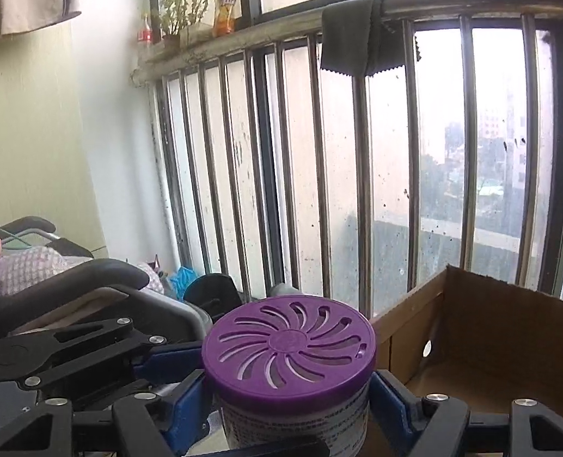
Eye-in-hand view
How far back from the lens is the spot at <115, 162>? I need it in m.

1.426

Please tell me whether the open brown cardboard box at <560, 372> or the dark cloth at <359, 37> is farther from the camera.

dark cloth

Order the purple slotted lid at <289, 347> and the spot at <340, 265> by distance to the camera: which is closest?

purple slotted lid at <289, 347>

